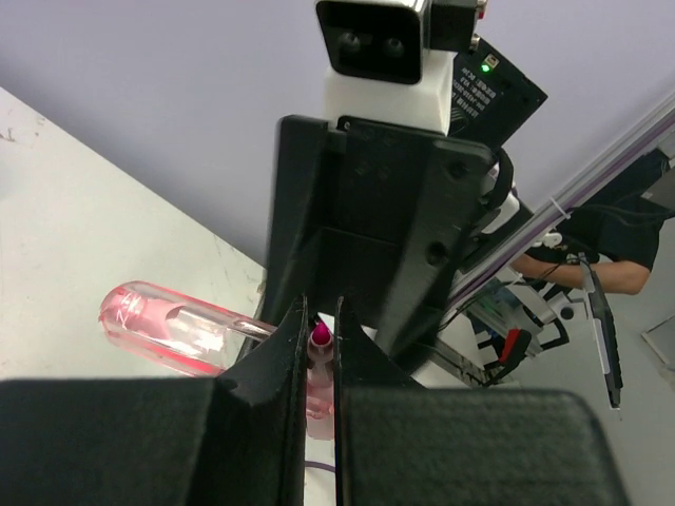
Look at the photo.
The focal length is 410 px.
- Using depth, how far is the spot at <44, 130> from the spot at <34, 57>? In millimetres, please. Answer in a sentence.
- A straight line from the spot at <44, 130> to the spot at <34, 57> would be 127 millimetres long.
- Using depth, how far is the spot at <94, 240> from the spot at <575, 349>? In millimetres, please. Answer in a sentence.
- A straight line from the spot at <94, 240> to the spot at <575, 349> would be 2672 millimetres long.
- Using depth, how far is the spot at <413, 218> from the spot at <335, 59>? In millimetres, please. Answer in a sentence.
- A straight line from the spot at <413, 218> to the spot at <335, 59> would be 75 millimetres long.
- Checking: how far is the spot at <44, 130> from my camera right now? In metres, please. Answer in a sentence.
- The spot at <44, 130> lies at roughly 0.644 metres from the camera.
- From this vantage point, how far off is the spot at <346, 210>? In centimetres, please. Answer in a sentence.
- From where the picture was taken, the spot at <346, 210> is about 18.9 centimetres away.
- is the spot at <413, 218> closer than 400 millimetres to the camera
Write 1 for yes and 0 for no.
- 1
